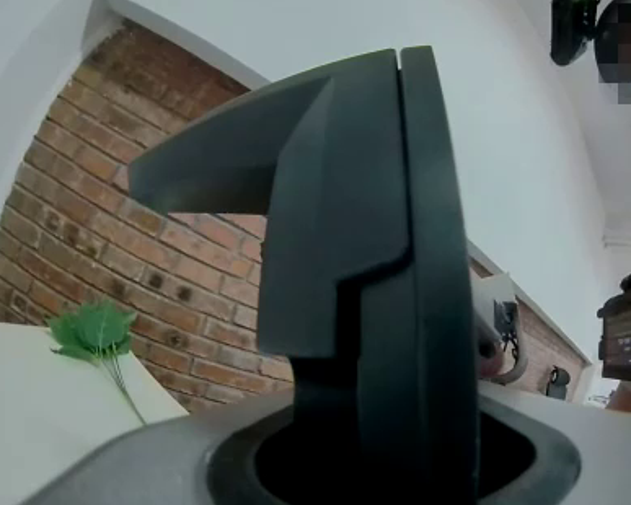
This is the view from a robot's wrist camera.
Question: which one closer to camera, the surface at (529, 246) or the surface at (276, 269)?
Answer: the surface at (276, 269)

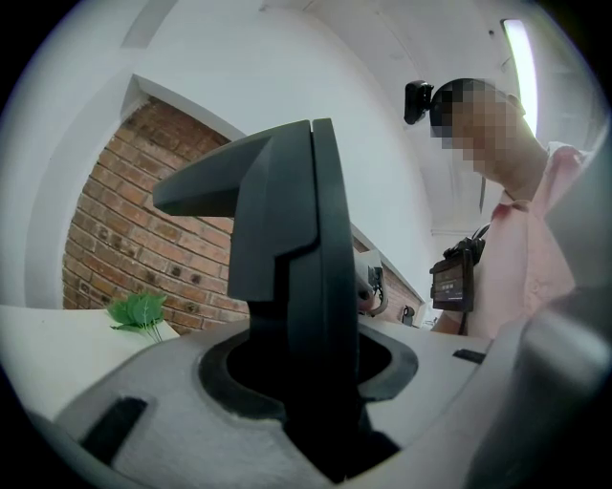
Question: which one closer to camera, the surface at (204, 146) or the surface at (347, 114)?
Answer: the surface at (204, 146)

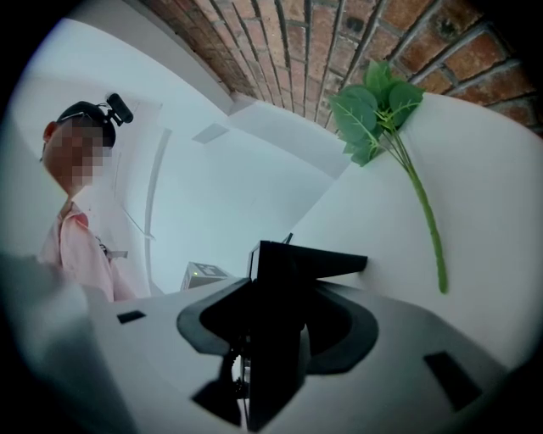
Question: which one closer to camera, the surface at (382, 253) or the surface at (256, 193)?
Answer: the surface at (382, 253)

